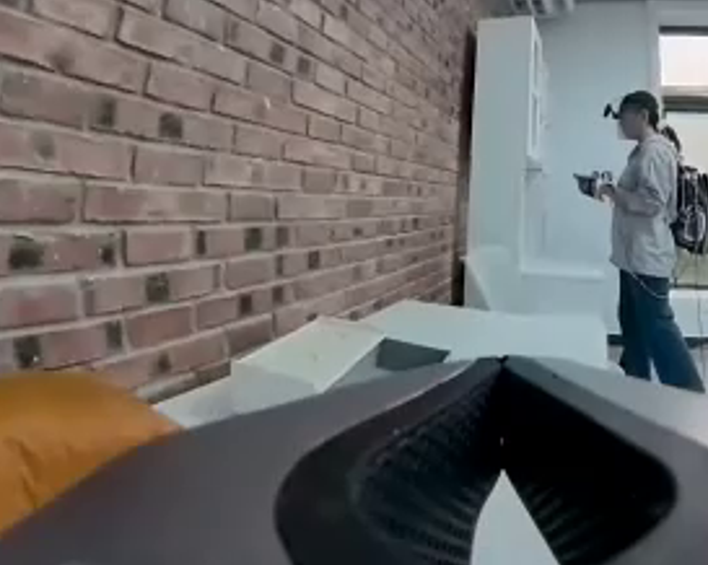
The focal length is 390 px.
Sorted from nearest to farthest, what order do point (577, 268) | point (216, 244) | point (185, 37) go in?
point (185, 37) → point (216, 244) → point (577, 268)

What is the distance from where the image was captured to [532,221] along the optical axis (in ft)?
6.71

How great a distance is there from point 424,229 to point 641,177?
1002mm

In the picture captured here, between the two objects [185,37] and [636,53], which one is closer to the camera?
[185,37]

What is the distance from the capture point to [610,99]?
7.026 feet

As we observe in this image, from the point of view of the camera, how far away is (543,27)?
7.448ft

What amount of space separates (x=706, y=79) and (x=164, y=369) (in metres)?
3.62

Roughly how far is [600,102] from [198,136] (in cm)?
272.1

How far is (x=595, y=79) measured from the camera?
85.21 inches

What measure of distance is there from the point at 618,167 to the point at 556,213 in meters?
0.58

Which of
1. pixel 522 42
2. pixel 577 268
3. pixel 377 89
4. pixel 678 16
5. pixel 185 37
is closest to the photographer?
pixel 185 37

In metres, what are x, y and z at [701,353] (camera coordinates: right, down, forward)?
(2.365, 0.691, 2.131)

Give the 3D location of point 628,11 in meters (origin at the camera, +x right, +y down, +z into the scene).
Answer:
(1.948, -1.991, 1.922)

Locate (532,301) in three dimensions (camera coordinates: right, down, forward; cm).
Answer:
(72.5, 10.8, 154.1)

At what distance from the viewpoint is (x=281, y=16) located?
67.1 cm

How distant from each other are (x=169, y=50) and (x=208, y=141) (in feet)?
0.50

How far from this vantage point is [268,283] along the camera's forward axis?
0.81 metres

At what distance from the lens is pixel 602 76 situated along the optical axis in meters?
2.13

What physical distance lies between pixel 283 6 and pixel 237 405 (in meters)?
0.70

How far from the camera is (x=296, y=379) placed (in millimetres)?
549

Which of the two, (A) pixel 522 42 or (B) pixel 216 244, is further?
(A) pixel 522 42

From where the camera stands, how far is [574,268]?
5.304ft

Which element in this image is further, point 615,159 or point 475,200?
point 615,159
